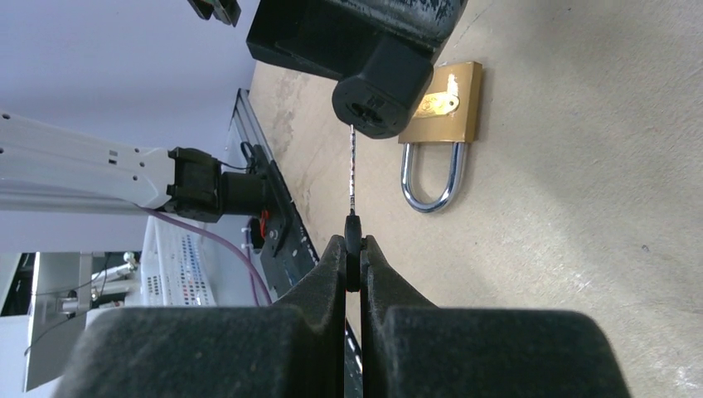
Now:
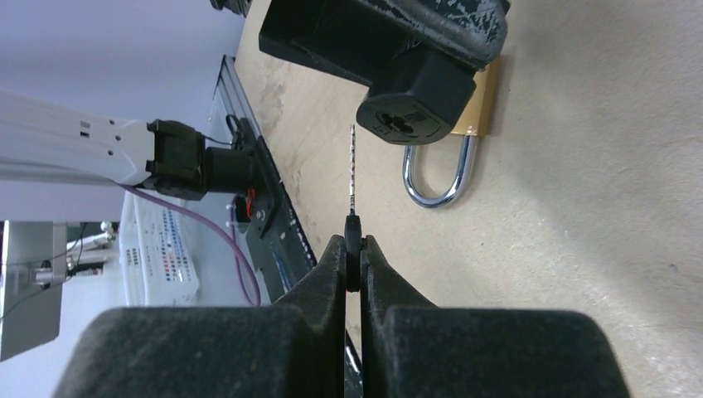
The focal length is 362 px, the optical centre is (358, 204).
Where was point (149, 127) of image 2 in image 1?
[170, 154]
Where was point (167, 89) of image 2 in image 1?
[186, 122]
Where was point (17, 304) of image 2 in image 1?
[44, 333]
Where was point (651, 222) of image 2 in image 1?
[622, 208]
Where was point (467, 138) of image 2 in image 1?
[456, 144]
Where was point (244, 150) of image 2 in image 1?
[257, 174]
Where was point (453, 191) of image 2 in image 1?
[446, 195]
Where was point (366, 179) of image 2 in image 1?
[369, 192]
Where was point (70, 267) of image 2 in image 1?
[94, 298]
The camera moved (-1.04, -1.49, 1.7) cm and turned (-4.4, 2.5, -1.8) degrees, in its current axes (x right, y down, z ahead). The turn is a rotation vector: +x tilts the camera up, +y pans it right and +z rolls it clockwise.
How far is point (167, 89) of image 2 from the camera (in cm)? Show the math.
In image 1: (186, 122)
Lens distortion: small
Corrected for the turn = (186, 122) rotated by (4.4, -2.5, 1.8) degrees = (165, 84)
Disparity in y = 84 - 89 = -5 px, too small to triangulate
Depth ~ 67.2 cm
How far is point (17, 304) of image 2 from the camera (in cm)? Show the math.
In image 1: (44, 333)
Lens distortion: small
Corrected for the turn = (44, 333) rotated by (4.4, -2.5, 1.8) degrees = (20, 297)
Disparity in y = 297 - 304 = -7 px, too small to triangulate
Depth ~ 99.6 cm
